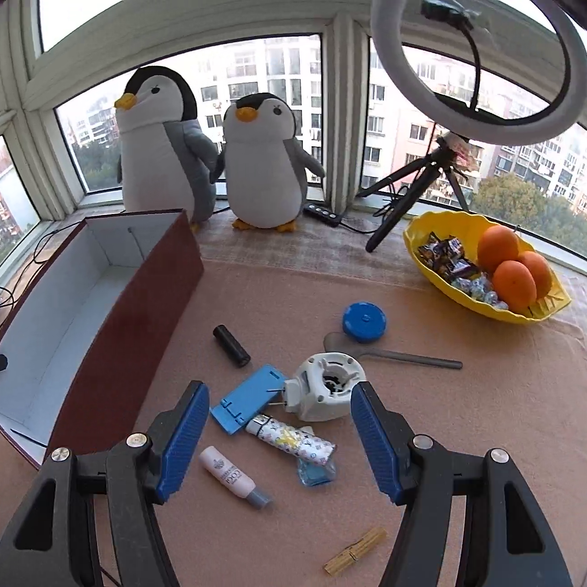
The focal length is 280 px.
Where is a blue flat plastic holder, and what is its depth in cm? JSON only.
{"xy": [249, 398], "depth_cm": 26.0}
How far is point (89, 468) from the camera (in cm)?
6.0
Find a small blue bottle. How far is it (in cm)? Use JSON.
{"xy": [316, 472], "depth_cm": 20.4}
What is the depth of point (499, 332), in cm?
28.7
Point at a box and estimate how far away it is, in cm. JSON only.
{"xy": [133, 343], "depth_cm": 24.3}
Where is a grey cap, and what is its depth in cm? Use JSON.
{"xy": [259, 498], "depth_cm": 19.4}
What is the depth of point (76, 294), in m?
0.340
